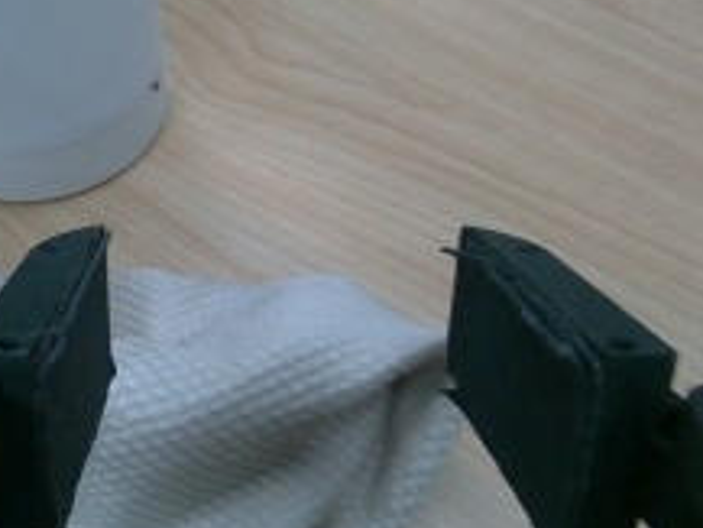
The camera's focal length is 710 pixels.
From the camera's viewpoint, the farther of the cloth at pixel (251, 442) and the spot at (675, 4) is the spot at (675, 4).
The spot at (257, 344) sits 5 in from the camera.
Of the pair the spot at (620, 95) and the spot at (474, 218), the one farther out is the spot at (620, 95).
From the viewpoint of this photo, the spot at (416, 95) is 10 in away.
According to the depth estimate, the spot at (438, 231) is 8 in from the camera.
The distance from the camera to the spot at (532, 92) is 10 in.
